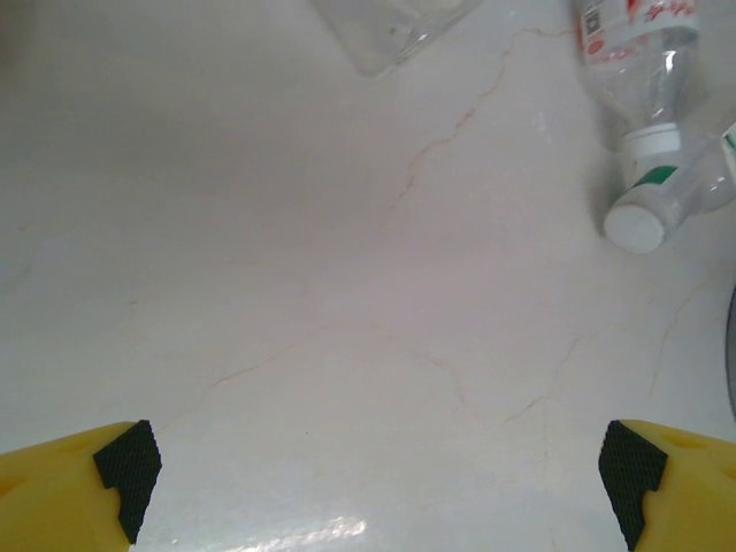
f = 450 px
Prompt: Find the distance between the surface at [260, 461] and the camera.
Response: 18.9 centimetres

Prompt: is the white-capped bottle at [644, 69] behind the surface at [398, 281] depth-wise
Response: Yes

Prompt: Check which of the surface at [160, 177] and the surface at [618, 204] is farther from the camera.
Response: The surface at [618, 204]

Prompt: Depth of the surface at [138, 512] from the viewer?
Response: 8.8 centimetres

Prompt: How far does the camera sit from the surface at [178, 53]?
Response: 18.0 centimetres

